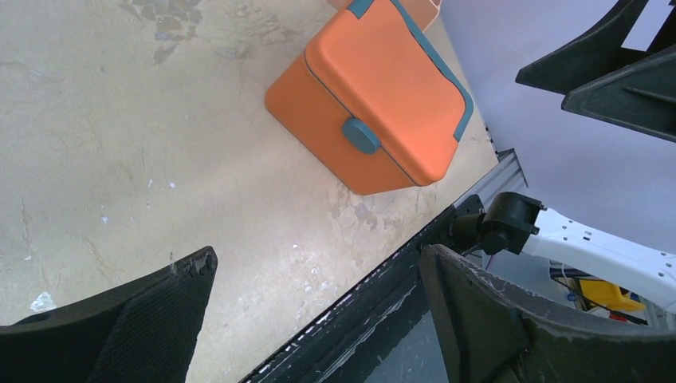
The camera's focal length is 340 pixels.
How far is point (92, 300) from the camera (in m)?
0.086
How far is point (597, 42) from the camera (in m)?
0.298
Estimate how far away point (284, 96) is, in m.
0.409
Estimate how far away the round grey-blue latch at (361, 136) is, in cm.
38.0
